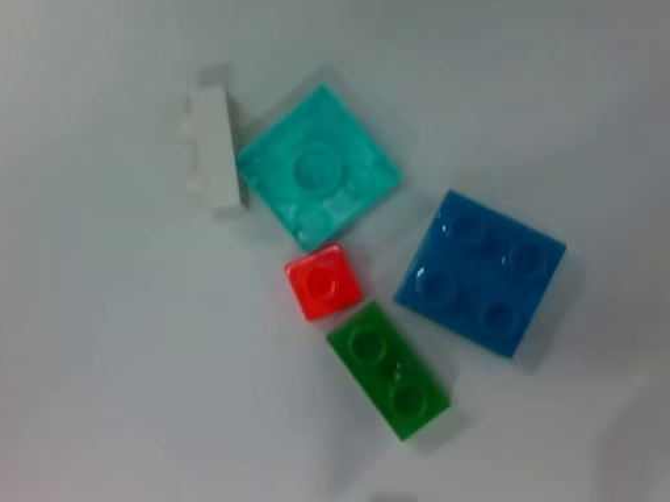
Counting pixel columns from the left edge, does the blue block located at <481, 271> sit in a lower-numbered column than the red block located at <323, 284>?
no
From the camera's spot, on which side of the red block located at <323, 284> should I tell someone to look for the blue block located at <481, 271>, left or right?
right
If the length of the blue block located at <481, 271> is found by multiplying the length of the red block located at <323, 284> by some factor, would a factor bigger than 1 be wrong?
no
